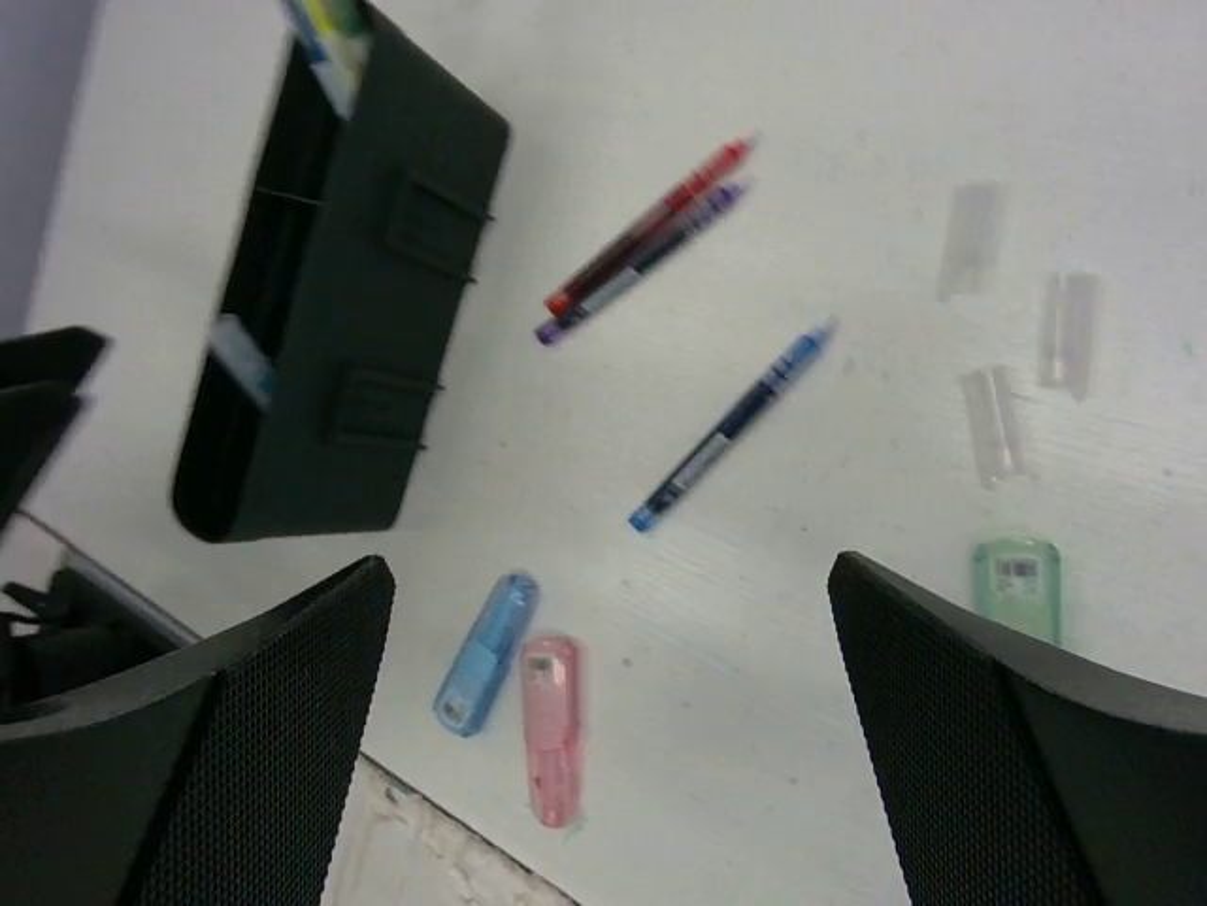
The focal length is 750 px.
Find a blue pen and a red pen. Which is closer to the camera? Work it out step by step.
Blue pen: at (802, 353), depth ≈ 30.1 cm
Red pen: at (600, 268), depth ≈ 34.6 cm
Comparison: 30.1 < 34.6
Closer to the camera: blue pen
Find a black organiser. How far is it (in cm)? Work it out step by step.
Location: (366, 218)
Edges: (276, 534), (413, 46)
Size in the image = √((413 - 276)² + (534 - 46)²) = 507 px
Real size ≈ 21.8 cm
Distance = focal length × real size / size in the image = 750 × 21.8 / 507 = 32.2 cm
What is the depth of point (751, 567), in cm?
31.2
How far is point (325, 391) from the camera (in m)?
0.324
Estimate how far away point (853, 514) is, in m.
0.294
